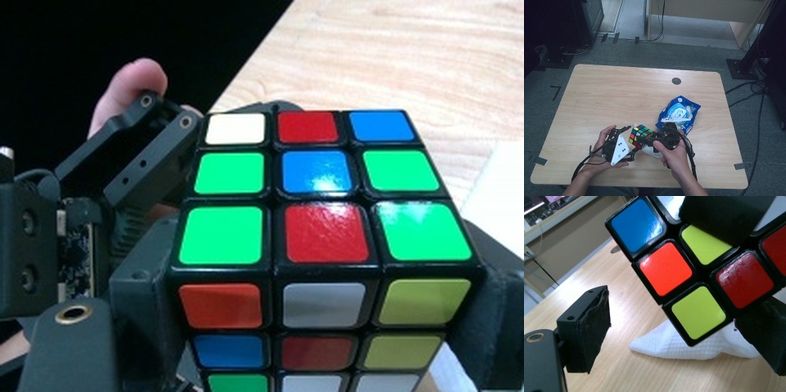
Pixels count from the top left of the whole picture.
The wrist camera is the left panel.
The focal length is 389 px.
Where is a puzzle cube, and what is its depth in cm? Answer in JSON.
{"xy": [319, 241], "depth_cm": 7.2}
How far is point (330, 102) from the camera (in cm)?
32.9
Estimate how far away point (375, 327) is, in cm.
7.9
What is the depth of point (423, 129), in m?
0.25
